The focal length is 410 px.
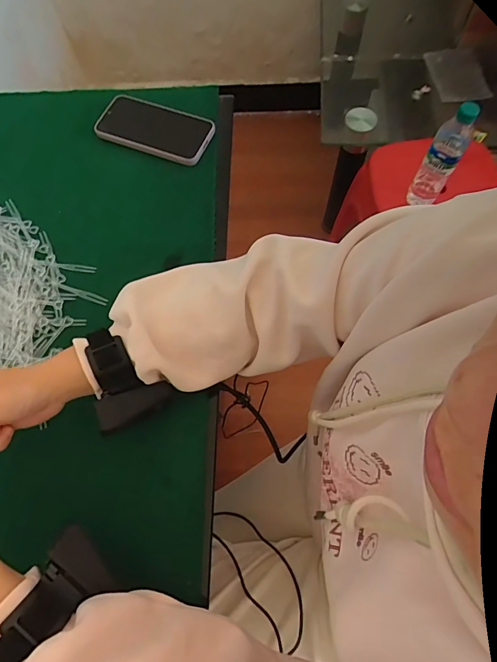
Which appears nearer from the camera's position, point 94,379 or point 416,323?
point 416,323

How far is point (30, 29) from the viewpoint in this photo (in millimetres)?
1251

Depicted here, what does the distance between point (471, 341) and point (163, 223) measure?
37.7 cm

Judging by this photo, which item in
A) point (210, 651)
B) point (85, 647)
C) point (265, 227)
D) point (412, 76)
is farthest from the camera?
point (265, 227)

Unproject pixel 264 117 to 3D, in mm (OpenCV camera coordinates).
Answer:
(59, -808, 1533)

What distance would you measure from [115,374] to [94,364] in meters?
0.020

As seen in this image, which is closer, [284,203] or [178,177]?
[178,177]

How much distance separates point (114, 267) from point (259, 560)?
41.7cm

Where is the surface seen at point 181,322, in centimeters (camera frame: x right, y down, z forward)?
(-6.5, -0.8, 39.3)

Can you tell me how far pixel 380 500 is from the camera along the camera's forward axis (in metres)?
0.280

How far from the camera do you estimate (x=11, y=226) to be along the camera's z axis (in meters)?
0.518

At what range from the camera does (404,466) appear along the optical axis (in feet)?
0.923

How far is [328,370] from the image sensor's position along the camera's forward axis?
0.410m

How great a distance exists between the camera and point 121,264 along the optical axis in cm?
49.7

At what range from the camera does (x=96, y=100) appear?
1.928ft

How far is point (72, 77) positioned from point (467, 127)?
53.53 inches

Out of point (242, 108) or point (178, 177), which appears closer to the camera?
point (178, 177)

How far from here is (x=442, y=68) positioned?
0.929m

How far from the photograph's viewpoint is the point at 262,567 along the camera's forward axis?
518 mm

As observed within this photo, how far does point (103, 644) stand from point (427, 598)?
8.56 inches

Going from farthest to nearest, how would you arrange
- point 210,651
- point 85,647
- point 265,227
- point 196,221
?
point 265,227 > point 196,221 > point 210,651 > point 85,647

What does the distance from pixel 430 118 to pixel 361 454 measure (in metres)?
0.938

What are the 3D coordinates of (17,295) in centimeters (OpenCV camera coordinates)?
(-27.0, -4.1, 47.6)
